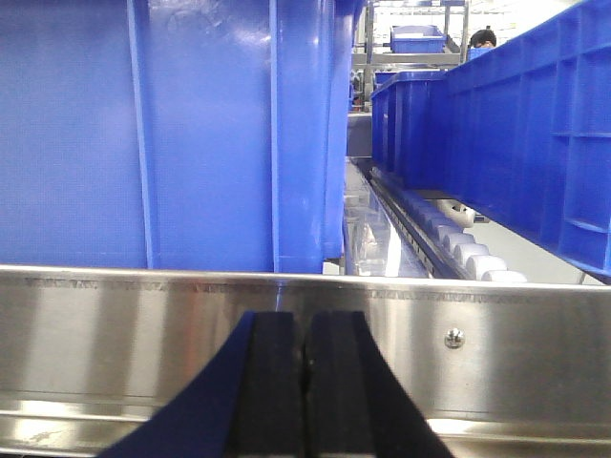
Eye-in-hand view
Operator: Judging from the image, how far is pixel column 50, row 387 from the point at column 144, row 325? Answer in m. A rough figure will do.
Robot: 0.06m
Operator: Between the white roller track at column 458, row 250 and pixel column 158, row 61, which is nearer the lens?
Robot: pixel column 158, row 61
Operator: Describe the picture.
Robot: Dark gripper fingers point toward a shiny metal surface with large blue plastic bins and a row of white rollers behind it.
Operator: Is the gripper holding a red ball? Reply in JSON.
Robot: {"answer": false}
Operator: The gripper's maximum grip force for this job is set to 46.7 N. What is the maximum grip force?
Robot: 46.7 N
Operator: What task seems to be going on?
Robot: The gripper seems to be working around blue bins at a metal workstation, perhaps to handle items.
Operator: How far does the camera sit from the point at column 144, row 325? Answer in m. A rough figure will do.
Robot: 0.23m
